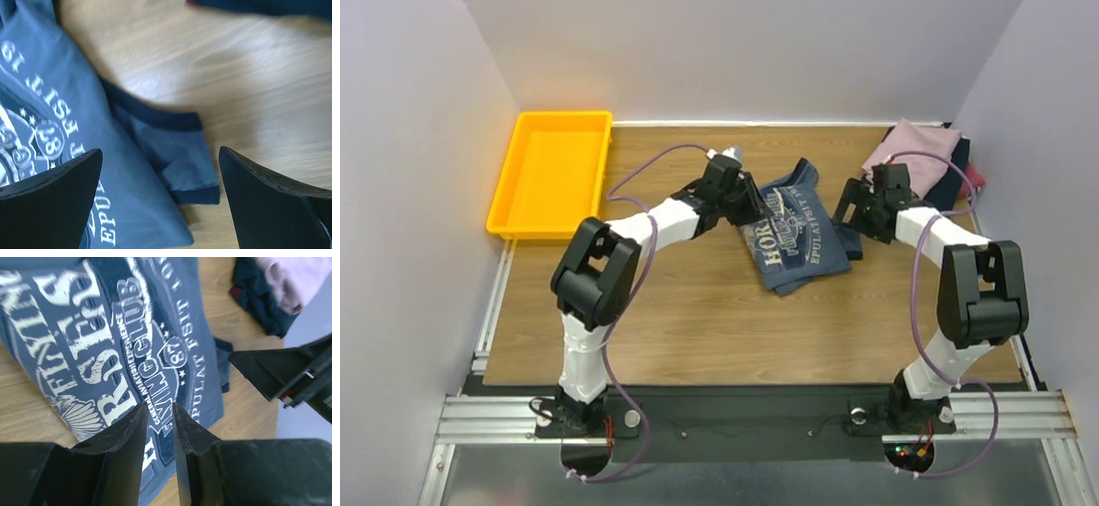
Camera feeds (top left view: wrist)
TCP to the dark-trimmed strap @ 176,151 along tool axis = 18 millimetres
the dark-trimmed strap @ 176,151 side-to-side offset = right 14 millimetres
